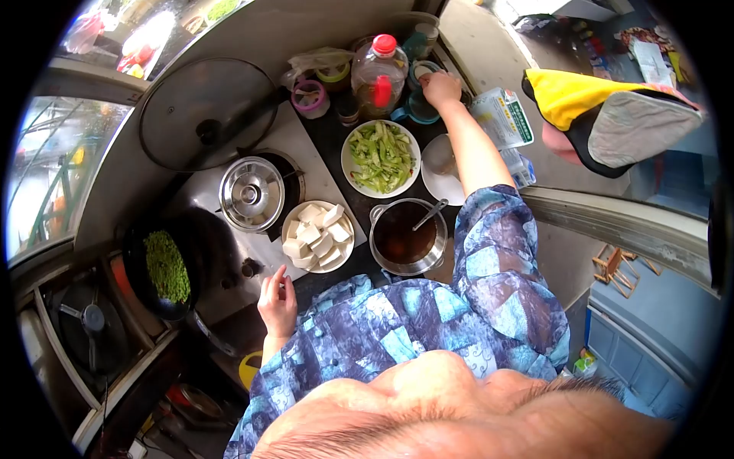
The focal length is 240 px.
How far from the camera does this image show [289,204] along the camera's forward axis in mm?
547

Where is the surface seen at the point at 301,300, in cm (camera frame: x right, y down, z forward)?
(-19.7, 19.3, 65.4)

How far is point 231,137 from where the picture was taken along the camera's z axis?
50.0 centimetres

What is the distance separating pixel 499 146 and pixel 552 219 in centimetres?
22.0

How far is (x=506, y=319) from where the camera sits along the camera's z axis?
17.8 cm

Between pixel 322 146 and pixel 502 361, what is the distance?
1.897 ft

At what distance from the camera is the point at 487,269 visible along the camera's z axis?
0.766ft

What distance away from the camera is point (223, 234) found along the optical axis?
0.620m

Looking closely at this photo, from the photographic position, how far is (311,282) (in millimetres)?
648

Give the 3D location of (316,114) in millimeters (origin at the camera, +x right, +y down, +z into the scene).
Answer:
(-131, -298, 521)

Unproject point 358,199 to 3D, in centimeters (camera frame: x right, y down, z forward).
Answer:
(-2.7, -8.9, 60.1)

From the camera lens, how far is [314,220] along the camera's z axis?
21.65 inches

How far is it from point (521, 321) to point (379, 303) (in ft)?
0.555

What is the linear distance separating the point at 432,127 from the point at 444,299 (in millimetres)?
466

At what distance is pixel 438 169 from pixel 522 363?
19.04 inches

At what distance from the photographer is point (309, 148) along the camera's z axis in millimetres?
553

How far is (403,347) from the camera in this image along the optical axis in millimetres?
227

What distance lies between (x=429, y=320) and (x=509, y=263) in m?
0.107
